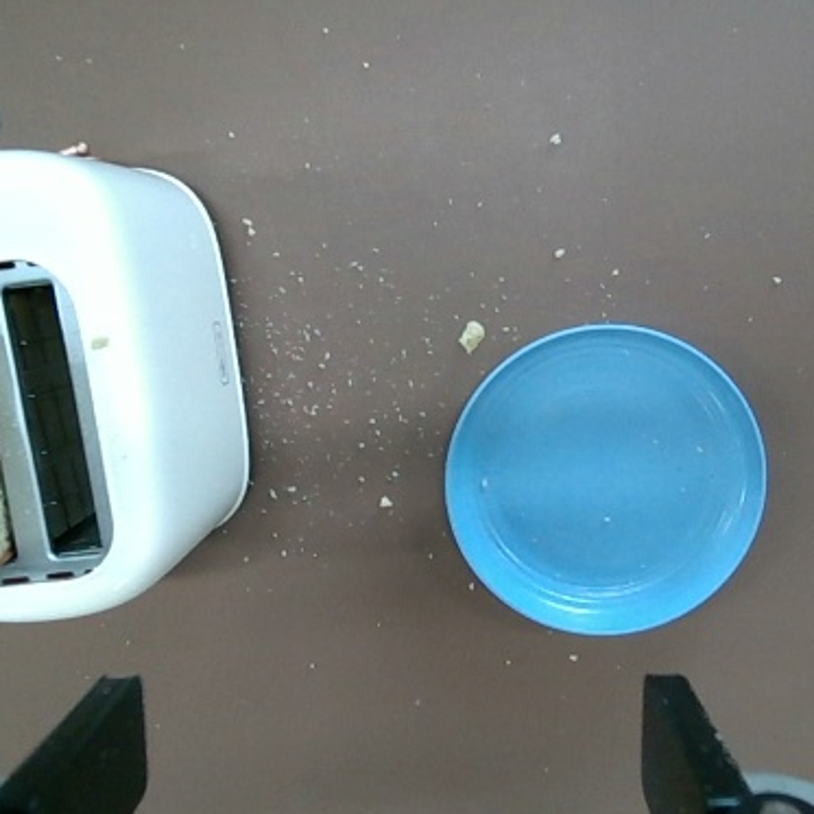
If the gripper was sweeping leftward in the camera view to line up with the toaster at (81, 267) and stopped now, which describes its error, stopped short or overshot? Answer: Stopped short.
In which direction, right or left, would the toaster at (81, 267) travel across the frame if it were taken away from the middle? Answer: Left.
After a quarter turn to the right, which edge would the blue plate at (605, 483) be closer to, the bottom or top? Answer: Bottom.
